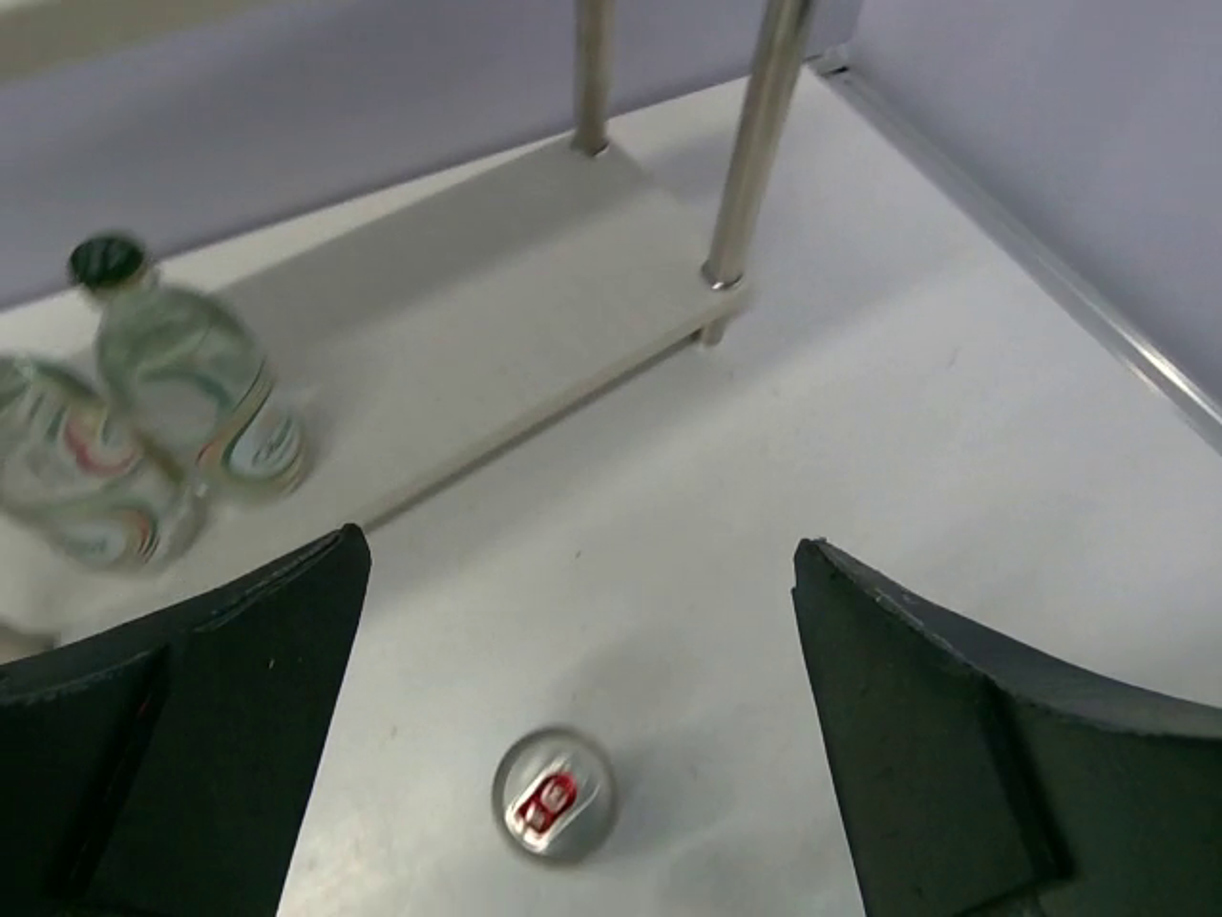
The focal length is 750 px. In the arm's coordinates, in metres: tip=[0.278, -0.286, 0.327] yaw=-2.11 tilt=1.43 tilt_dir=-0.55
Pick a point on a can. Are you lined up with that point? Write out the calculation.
Can: pixel (554, 784)
Where the gripper would land if lowered straight down: (557, 738)
Offset right in the picture ≈ 0.000 m
Offset up in the picture ≈ -0.017 m
Picture right, in the arm's axes = (cos(yaw), sin(yaw)) = (cos(-2.11), sin(-2.11)) = (-0.513, -0.858)
Picture up, in the arm's axes = (-sin(yaw), cos(yaw)) = (0.858, -0.513)
Move = offset right · picture right + offset up · picture up = 0.000 · (-0.513, -0.858) + (-0.017) · (0.858, -0.513) = (-0.015, 0.009) m
New position = tip + move = (0.278, -0.286) + (-0.015, 0.009) = (0.263, -0.277) m
Length of the move = √((-0.015)² + 0.009²) = 0.017 m
Lined up (within 0.02 m)? 0.017 < 0.02, so yes
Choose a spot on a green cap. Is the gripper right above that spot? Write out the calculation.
Green cap: pixel (104, 262)
Where the gripper would land if lowered straight down: (557, 738)
Offset right in the picture ≈ -0.182 m
Offset up in the picture ≈ 0.146 m
Picture right, in the arm's axes = (cos(yaw), sin(yaw)) = (cos(-2.11), sin(-2.11)) = (-0.513, -0.858)
Picture up, in the arm's axes = (-sin(yaw), cos(yaw)) = (0.858, -0.513)
Move = offset right · picture right + offset up · picture up = -0.182 · (-0.513, -0.858) + 0.146 · (0.858, -0.513) = (0.219, 0.081) m
New position = tip + move = (0.278, -0.286) + (0.219, 0.081) = (0.497, -0.205) m
Length of the move = √(0.219² + 0.081²) = 0.233 m
Lined up (within 0.02 m)? 0.233 ≥ 0.02, so no
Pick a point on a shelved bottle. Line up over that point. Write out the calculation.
Shelved bottle: pixel (184, 367)
Where the gripper would land if lowered straight down: (557, 738)
Offset right in the picture ≈ -0.169 m
Offset up in the picture ≈ 0.138 m
Picture right, in the arm's axes = (cos(yaw), sin(yaw)) = (cos(-2.11), sin(-2.11)) = (-0.513, -0.858)
Picture up, in the arm's axes = (-sin(yaw), cos(yaw)) = (0.858, -0.513)
Move = offset right · picture right + offset up · picture up = -0.169 · (-0.513, -0.858) + 0.138 · (0.858, -0.513) = (0.205, 0.074) m
New position = tip + move = (0.278, -0.286) + (0.205, 0.074) = (0.483, -0.212) m
Length of the move = √(0.205² + 0.074²) = 0.218 m
Lined up already (within 0.02 m)? 0.218 ≥ 0.02, so no
